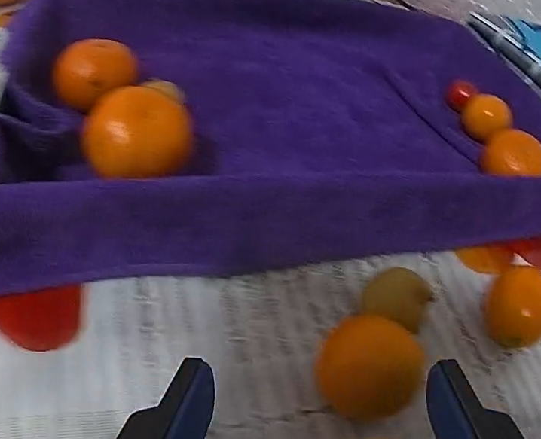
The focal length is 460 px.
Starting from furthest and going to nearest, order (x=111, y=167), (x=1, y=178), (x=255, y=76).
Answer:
(x=255, y=76) → (x=111, y=167) → (x=1, y=178)

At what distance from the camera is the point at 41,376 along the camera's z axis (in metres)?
0.13

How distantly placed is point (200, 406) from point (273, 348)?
0.192ft

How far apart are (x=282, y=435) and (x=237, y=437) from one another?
1.4cm

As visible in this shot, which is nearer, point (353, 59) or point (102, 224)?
point (102, 224)

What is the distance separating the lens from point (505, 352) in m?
0.17

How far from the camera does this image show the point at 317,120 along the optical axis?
25.1 cm

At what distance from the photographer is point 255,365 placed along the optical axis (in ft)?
0.49

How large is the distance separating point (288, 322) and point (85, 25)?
22.4cm

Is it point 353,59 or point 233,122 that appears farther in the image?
point 353,59

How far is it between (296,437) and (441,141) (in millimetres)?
200

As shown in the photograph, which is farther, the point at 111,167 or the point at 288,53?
the point at 288,53

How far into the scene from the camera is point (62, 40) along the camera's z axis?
0.797ft

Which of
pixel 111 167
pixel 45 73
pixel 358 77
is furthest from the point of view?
pixel 358 77

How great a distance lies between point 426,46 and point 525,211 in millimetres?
186

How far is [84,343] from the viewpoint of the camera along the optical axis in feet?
0.47

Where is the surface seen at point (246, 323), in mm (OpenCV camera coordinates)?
(-9, 37, 162)

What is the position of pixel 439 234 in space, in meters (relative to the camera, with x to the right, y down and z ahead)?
(0.075, 0.006, 0.198)

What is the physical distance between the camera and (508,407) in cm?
15.3

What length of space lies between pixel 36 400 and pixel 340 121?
20.5 cm

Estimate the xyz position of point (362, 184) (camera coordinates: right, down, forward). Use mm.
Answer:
(34, -13, 169)

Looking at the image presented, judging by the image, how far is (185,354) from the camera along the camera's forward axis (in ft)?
0.49

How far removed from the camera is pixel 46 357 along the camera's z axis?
0.445 feet
